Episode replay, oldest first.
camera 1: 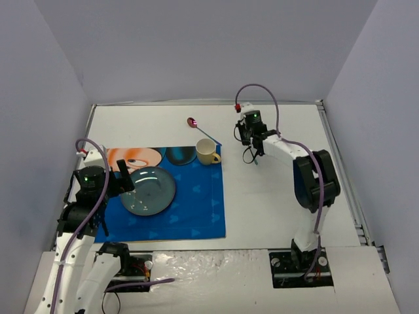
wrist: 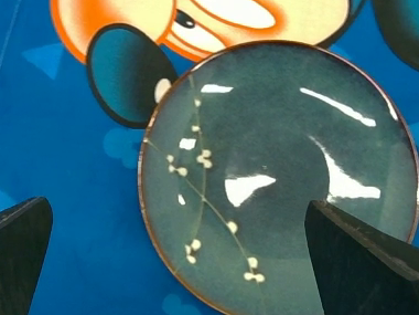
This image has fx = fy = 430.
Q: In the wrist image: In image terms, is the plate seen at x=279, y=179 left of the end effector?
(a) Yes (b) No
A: (b) No
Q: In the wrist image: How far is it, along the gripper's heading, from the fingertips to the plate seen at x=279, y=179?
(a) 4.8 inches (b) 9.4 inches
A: (a) 4.8 inches
